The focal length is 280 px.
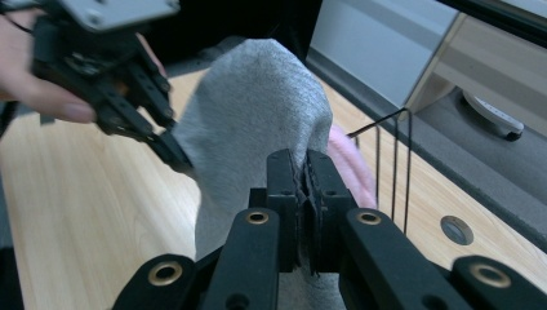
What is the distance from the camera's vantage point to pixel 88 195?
1.256 feet

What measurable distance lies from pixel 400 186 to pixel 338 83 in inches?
54.21

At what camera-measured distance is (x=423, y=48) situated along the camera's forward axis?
1.312 m

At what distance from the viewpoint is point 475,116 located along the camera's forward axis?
1676 millimetres

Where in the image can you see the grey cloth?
(258, 110)

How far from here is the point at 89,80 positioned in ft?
0.621

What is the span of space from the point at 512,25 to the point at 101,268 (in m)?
1.118

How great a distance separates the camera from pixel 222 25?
1536 mm

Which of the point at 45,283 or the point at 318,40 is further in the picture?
the point at 318,40

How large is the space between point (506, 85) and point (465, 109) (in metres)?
0.631

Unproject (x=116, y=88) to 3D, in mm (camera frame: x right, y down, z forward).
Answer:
(-120, -51, 214)

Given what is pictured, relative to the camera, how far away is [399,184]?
0.475m

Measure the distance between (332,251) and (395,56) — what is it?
1582mm

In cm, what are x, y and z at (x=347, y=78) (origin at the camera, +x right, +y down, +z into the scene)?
(45.7, -46.8, 171.5)

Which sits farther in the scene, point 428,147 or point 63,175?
point 428,147

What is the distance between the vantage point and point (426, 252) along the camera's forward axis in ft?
1.292

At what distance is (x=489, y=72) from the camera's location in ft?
3.818

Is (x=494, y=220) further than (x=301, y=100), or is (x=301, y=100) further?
(x=494, y=220)
